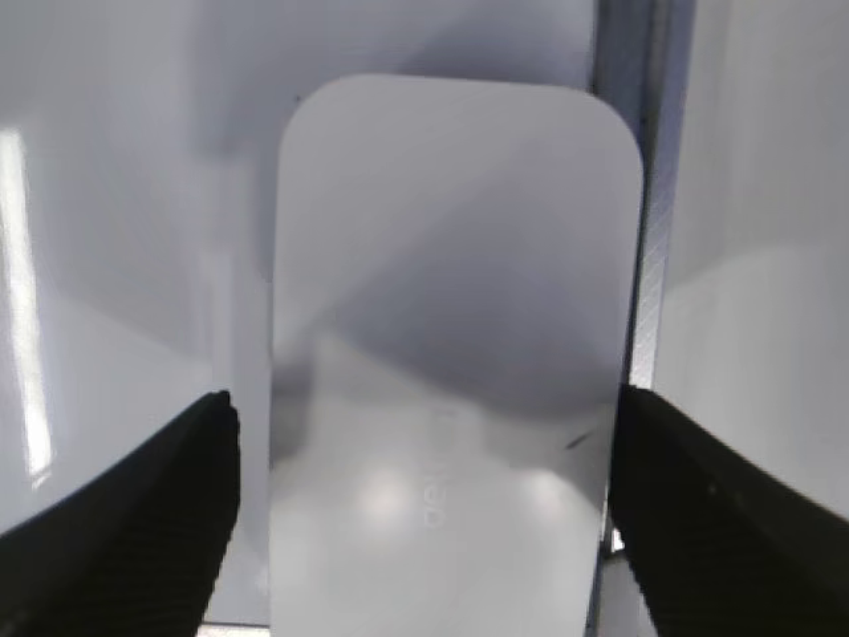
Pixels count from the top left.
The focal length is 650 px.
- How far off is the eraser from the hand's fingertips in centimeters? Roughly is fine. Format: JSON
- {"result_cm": 2}
